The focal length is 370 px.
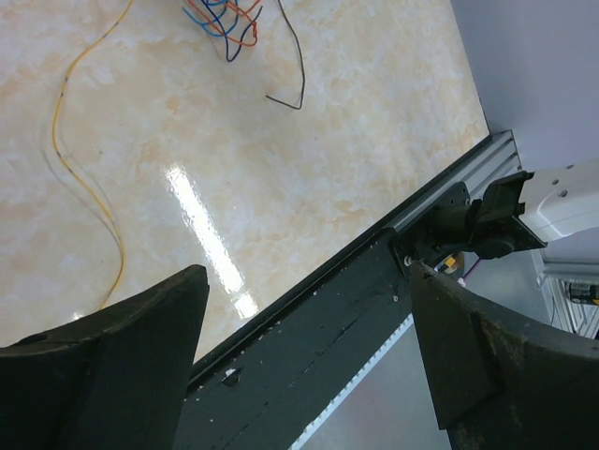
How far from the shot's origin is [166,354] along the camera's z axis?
4.20 inches

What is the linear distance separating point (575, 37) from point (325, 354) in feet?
1.978

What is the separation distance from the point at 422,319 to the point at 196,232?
0.794 ft

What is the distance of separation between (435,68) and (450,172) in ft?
0.529

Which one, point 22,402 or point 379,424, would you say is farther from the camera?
point 379,424

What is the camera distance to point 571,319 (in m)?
0.826

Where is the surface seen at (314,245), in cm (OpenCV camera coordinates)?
(1.2, 2.2, 40.4)

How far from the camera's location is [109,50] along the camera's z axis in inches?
11.38

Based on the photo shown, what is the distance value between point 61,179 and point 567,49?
0.709 metres

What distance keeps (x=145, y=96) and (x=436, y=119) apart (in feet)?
1.381

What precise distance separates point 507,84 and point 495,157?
0.131m

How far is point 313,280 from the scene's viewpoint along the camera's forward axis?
40.1 centimetres

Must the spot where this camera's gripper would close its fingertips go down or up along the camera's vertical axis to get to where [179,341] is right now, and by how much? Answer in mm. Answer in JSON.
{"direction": "down", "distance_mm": 18}

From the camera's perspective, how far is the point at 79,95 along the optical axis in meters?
0.275

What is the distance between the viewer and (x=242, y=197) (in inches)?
13.97

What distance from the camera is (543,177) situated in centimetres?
38.5

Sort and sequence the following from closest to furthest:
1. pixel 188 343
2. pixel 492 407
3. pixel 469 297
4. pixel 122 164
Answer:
pixel 492 407
pixel 469 297
pixel 188 343
pixel 122 164

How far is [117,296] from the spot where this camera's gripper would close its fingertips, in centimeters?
20.5

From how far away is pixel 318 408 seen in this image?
389mm

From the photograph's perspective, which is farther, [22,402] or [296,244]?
[296,244]

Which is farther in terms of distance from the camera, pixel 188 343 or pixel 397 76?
pixel 397 76

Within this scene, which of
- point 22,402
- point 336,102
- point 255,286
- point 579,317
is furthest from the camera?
point 579,317

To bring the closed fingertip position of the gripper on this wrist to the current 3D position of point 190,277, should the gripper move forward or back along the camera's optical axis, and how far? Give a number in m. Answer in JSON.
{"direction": "back", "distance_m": 0.020}

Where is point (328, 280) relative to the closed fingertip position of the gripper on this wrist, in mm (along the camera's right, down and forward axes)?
(27, 43, 262)

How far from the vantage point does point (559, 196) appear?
1.167 ft

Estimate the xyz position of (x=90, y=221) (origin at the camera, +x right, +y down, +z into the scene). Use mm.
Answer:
(-163, -3, 277)

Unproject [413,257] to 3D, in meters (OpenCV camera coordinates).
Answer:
(0.145, 0.042, 0.486)
